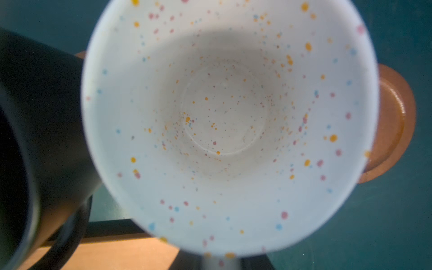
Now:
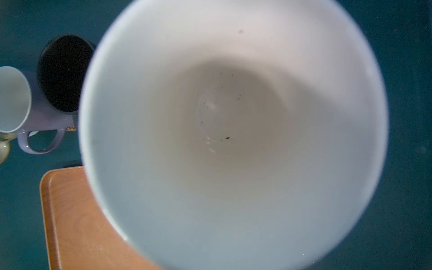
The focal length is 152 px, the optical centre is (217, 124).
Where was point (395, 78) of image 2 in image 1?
out of view
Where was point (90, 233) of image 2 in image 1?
out of view
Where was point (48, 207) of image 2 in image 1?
out of view
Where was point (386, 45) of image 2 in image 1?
out of view
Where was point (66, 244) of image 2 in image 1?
out of view
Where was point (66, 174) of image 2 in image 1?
out of view
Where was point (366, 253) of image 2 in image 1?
out of view
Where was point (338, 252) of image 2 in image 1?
out of view
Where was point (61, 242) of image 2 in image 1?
out of view
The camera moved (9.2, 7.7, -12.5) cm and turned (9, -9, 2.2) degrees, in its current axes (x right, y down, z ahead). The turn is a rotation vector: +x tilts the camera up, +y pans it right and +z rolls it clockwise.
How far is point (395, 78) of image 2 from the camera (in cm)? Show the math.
In image 1: out of view, so can't triangulate
Depth by eye ~ 23.0 cm
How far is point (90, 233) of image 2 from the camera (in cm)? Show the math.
In image 1: out of view, so can't triangulate
Depth by eye ~ 29.8 cm
